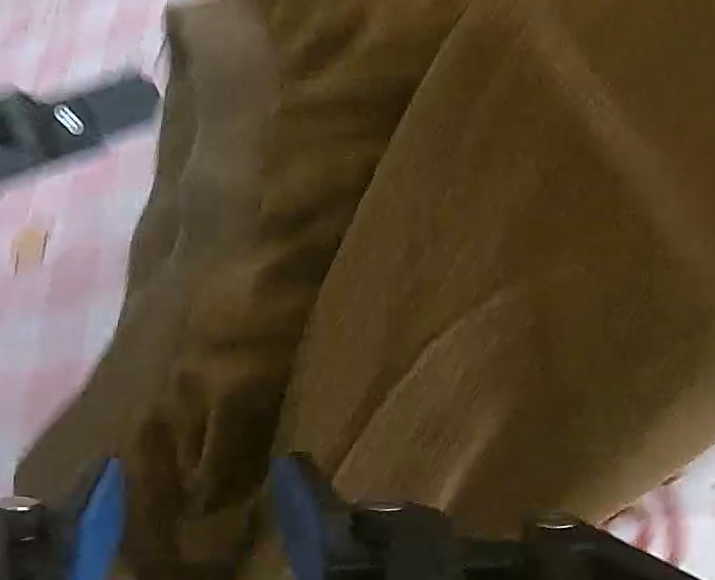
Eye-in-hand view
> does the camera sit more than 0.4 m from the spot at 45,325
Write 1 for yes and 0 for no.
0
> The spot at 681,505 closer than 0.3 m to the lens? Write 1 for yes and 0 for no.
1
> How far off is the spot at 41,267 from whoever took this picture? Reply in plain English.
From where the picture was taken, the spot at 41,267 is about 0.293 m away.
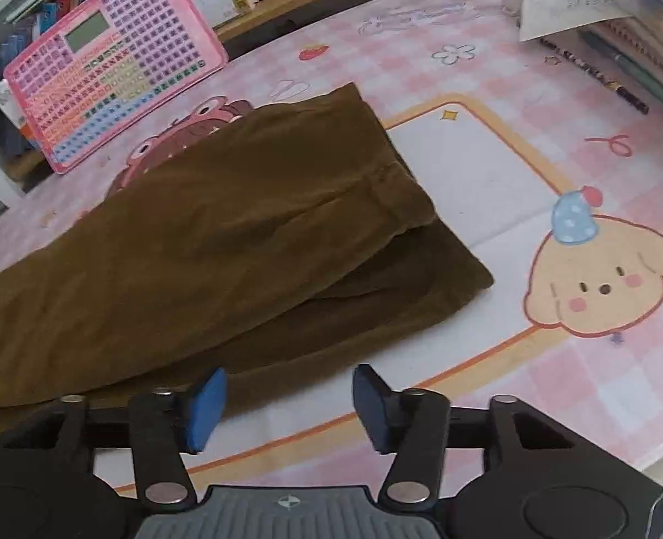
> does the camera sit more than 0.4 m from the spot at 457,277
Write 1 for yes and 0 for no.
0
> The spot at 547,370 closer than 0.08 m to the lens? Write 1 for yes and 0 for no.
0
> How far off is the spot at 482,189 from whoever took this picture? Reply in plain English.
From where the picture was taken, the spot at 482,189 is about 0.235 m away.
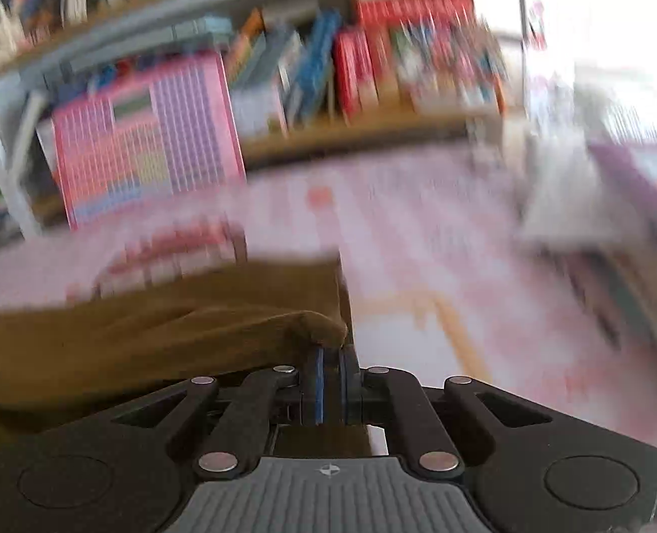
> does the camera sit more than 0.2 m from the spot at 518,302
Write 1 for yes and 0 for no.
1
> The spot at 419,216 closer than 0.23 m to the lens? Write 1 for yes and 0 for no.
0
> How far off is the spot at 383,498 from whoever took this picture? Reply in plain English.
From where the picture was taken, the spot at 383,498 is about 0.049 m away.
